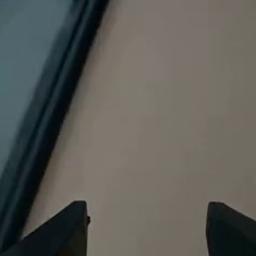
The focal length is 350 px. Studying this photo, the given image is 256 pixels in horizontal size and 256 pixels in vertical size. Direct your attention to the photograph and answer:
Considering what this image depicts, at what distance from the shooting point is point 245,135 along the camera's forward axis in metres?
0.22

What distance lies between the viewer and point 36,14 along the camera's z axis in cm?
196.3

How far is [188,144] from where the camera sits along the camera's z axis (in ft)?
0.79

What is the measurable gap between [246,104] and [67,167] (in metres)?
0.14

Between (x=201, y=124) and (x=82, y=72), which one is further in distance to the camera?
(x=82, y=72)

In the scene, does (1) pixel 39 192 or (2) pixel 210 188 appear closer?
(2) pixel 210 188

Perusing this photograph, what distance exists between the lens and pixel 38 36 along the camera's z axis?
6.133 ft

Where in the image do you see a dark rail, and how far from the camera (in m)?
(43,100), 0.305 m

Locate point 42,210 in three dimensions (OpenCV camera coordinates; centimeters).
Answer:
(-6.9, 6.6, 27.5)

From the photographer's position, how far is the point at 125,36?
315mm

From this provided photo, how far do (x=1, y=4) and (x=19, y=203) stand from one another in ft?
7.20

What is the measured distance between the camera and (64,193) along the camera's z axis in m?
0.27

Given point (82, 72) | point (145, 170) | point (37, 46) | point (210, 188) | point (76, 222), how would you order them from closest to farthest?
point (76, 222) < point (210, 188) < point (145, 170) < point (82, 72) < point (37, 46)

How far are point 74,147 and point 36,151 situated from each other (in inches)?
1.27

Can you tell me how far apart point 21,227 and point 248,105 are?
19.5cm

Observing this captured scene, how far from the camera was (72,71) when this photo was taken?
0.32 metres

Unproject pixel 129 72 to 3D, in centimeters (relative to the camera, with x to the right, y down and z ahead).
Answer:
(0.1, -4.5, 29.5)

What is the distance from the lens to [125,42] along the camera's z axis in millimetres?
312
